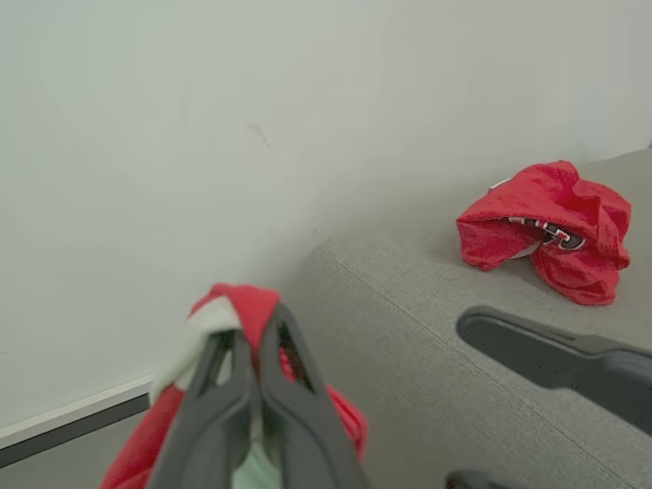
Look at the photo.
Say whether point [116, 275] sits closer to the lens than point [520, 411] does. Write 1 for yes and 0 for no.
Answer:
0
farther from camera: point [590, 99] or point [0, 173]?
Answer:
point [590, 99]
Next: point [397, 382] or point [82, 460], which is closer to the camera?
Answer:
point [397, 382]
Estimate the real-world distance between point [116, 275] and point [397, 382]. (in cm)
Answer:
36.7
